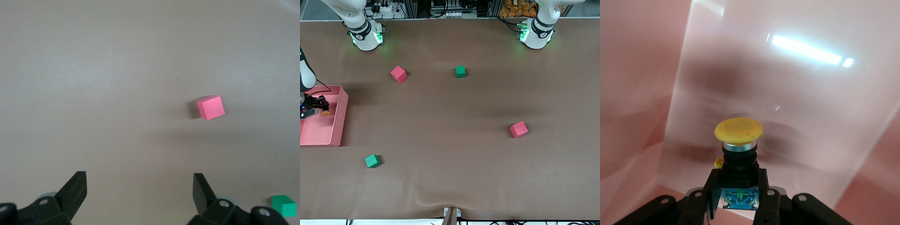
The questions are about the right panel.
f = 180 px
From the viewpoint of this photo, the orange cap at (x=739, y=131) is 14.6 cm away.
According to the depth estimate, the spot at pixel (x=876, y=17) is 15.2 cm from the camera.
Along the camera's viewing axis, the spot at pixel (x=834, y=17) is 15.6 cm out.
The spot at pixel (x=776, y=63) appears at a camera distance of 17.5 cm.
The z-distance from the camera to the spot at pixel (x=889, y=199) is 14.9 cm.
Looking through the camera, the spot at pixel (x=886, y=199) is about 15.2 cm away.
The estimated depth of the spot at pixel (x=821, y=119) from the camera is 18.5 cm.
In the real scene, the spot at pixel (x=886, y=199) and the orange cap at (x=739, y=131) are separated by 13.7 cm, point to point.
